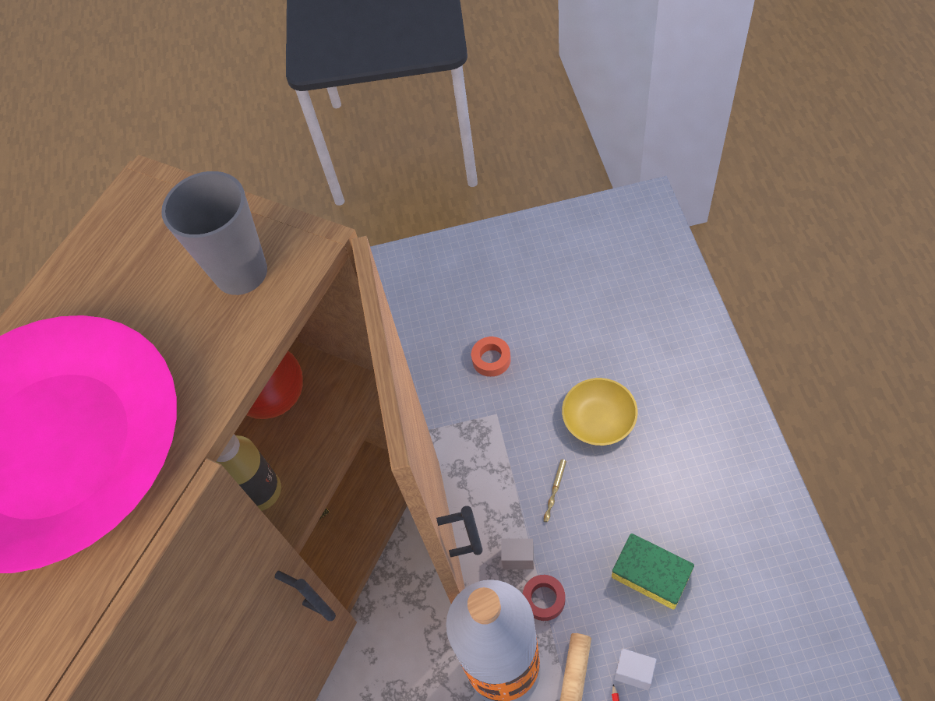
Of the two, the cup at pixel (223, 246) and the spot at (258, 417), the one nearest the camera is the cup at pixel (223, 246).
Weighing the block at pixel (635, 669) against the spot at (177, 169) for camera distance, the nearer is the spot at (177, 169).
Of the spot at (665, 74) and the spot at (391, 360), the one nearer the lens is the spot at (391, 360).
